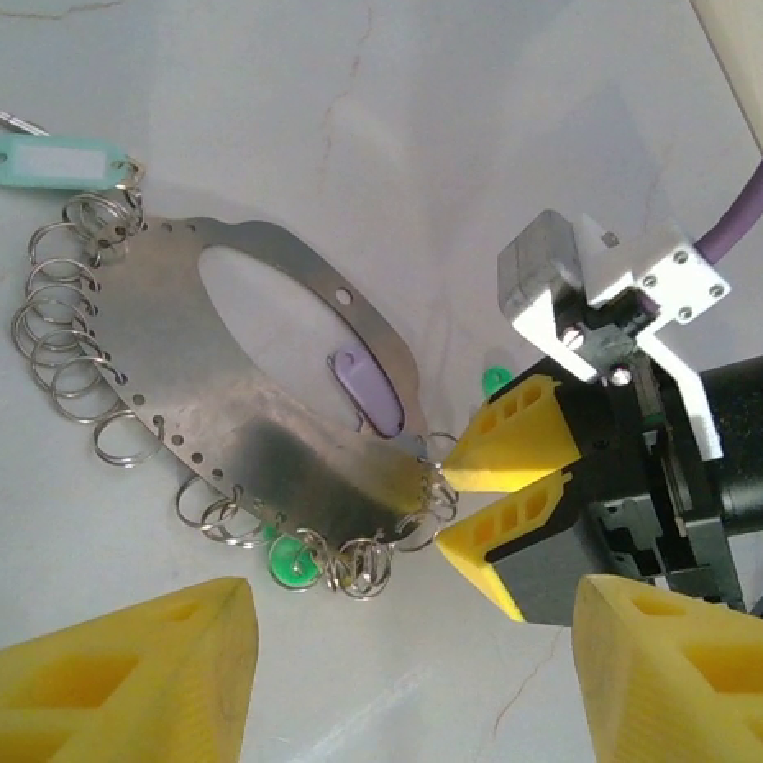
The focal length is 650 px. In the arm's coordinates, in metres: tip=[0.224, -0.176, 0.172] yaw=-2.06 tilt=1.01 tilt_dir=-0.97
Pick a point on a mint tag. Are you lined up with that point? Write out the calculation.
Mint tag: pixel (51, 159)
Going straight down, the gripper lands at: (138, 629)
Offset right in the picture ~ -0.057 m
Offset up in the picture ~ 0.162 m
Picture right, in the arm's axes = (cos(yaw), sin(yaw)) = (cos(-2.06), sin(-2.06)) = (-0.470, -0.883)
Picture up, in the arm's axes = (-sin(yaw), cos(yaw)) = (0.883, -0.470)
Move = offset right * picture right + offset up * picture up = -0.057 * (-0.470, -0.883) + 0.162 * (0.883, -0.470) = (0.170, -0.026) m
Target = tip + move = (0.224, -0.176) + (0.170, -0.026) = (0.394, -0.202) m
Length of the move = sqrt(0.170**2 + (-0.026)**2) = 0.172 m
Lined up (within 0.02 m)? 0.172 >= 0.02, so no
